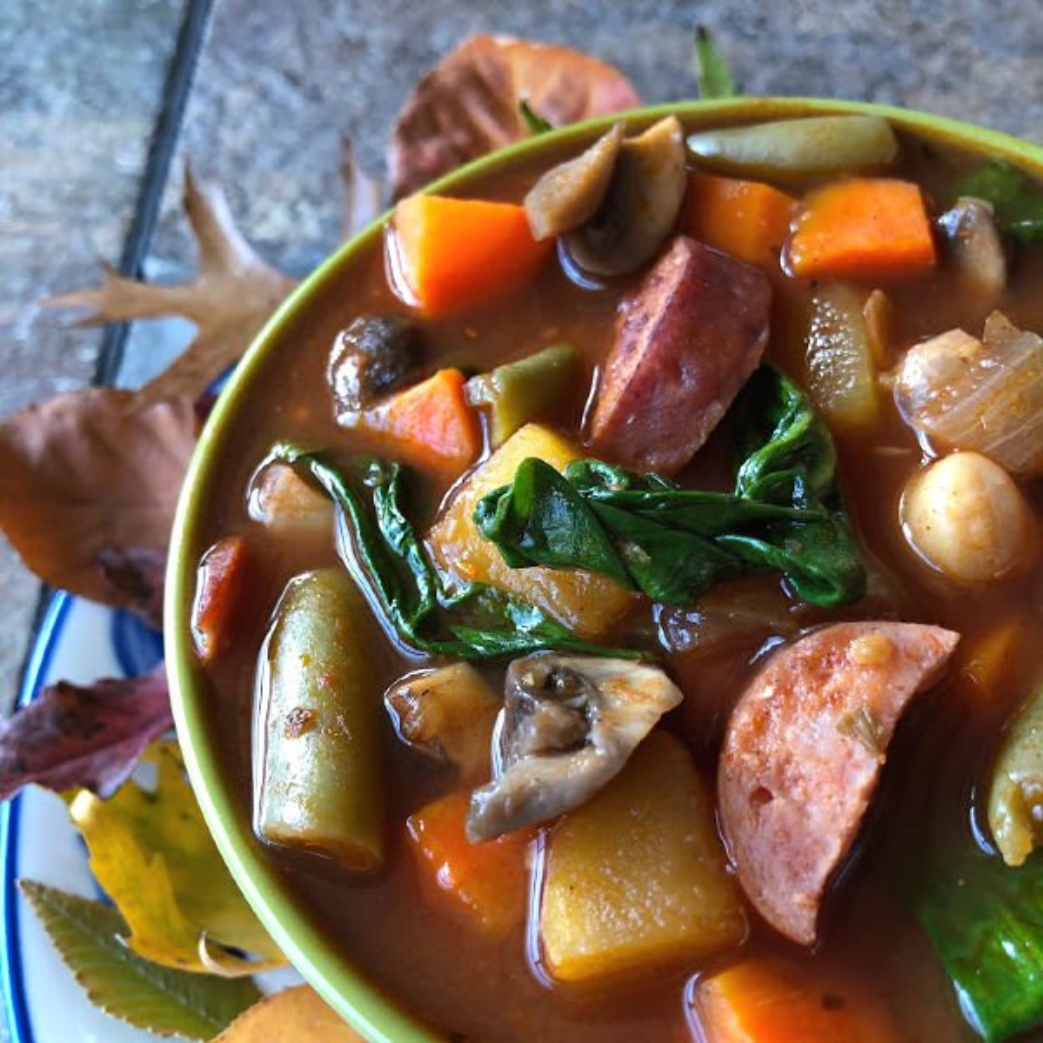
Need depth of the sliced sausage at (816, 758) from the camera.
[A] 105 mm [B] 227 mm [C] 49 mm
B
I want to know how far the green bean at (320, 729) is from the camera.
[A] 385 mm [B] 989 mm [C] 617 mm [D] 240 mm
D
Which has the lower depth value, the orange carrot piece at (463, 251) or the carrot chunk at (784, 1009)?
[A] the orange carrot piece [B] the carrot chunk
B
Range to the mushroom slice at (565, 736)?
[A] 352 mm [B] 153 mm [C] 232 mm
C
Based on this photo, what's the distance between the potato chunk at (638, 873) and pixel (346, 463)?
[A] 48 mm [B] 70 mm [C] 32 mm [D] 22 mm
B
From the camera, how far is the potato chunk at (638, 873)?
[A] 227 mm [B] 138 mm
A
